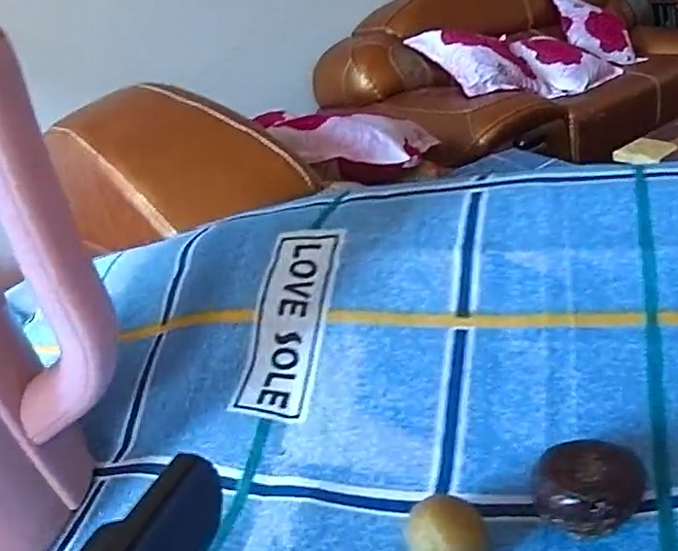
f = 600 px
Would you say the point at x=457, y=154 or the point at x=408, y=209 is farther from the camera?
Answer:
The point at x=457, y=154.
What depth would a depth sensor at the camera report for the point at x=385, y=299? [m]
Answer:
0.26 m.
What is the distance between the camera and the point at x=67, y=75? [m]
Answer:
1.86 m.
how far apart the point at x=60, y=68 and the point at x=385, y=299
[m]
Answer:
2.01 m.
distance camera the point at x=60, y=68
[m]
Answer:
1.84 m.
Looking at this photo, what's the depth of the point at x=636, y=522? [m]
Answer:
0.16 m.
